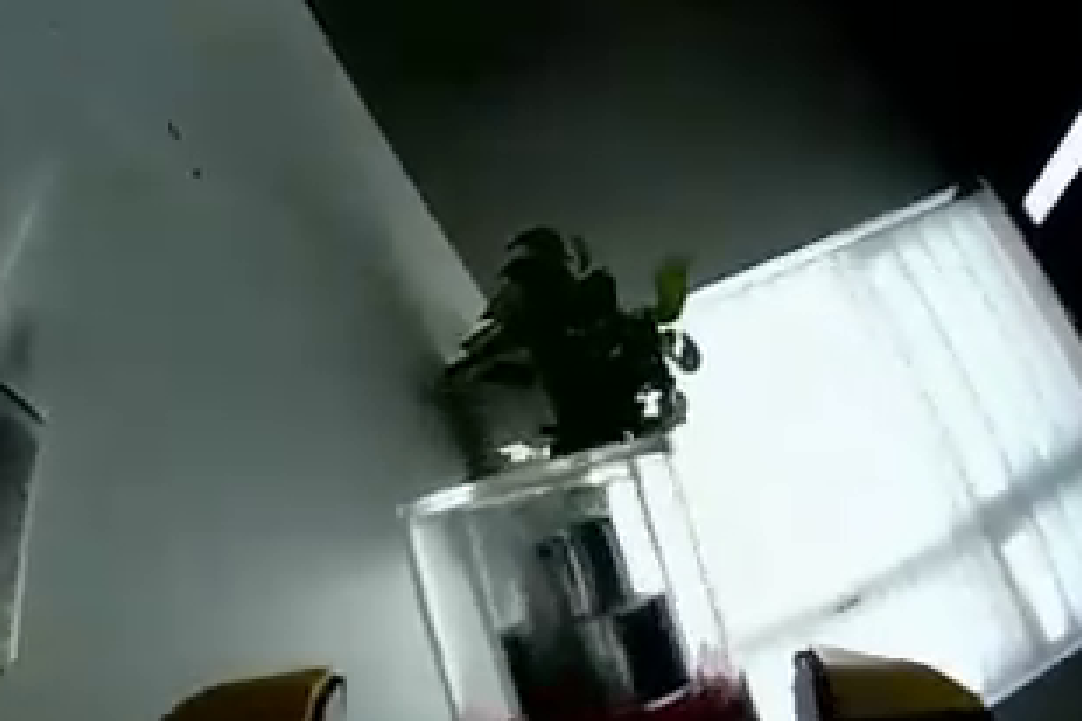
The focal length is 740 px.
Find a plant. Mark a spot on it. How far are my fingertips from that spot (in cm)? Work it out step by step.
Where the fingertips would meet: pixel (563, 607), depth ≈ 12.4 cm
Plant: pixel (558, 337), depth ≈ 94.4 cm
Ahead = object depth − fingertip depth = 94.4 − 12.4 = 82.0 cm
Right of the fingertips ≈ -2.2 cm
Down from the fingertips ≈ -3.2 cm
Straight-line distance = √(ahead² + right² + down²) = √(82.0² + (-2.2)² + (-3.2)²) = 82.1 cm
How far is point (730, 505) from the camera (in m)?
2.407
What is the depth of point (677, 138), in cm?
288.0
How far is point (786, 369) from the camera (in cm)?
256.0
